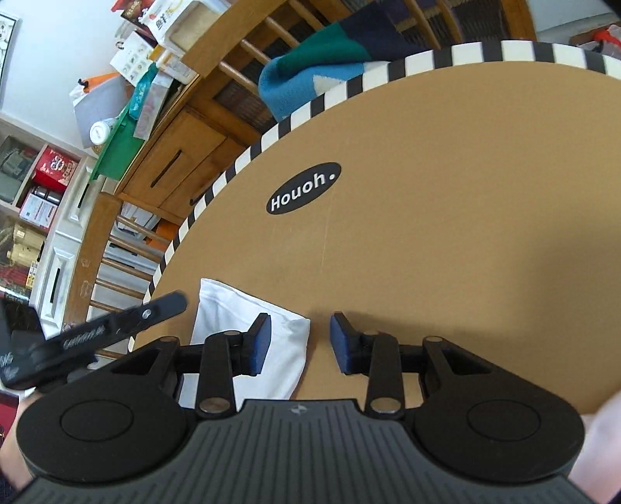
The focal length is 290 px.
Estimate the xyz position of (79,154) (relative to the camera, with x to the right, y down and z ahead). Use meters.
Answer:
(-1.012, -0.432, 0.977)

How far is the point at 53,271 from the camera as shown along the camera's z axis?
0.75m

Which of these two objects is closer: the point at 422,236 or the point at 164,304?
the point at 422,236

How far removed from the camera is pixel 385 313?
15.4 cm

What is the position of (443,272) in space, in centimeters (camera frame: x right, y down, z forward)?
(7.8, 1.3, 13.9)

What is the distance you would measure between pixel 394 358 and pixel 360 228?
4.76 inches

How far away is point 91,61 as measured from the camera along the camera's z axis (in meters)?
0.62

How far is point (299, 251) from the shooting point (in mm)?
216

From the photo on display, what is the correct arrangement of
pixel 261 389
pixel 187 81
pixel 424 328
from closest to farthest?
1. pixel 424 328
2. pixel 261 389
3. pixel 187 81

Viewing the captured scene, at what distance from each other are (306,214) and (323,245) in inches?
1.37

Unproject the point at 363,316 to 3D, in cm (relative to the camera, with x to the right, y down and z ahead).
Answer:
(3.8, 4.1, 16.2)

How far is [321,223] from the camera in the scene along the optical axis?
0.21m

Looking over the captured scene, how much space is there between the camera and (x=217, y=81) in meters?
0.53

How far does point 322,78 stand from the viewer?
0.35 m

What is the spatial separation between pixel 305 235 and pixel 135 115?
2.045 ft

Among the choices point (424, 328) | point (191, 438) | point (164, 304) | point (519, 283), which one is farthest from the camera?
point (164, 304)

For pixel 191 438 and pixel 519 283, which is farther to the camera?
pixel 519 283

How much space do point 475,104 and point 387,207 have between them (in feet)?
0.33

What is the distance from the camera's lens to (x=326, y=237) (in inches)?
7.96

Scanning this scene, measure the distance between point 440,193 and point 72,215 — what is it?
4.045 feet

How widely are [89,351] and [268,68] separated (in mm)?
454

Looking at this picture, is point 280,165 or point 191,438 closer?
point 191,438

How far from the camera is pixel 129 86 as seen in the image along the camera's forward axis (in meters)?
0.61
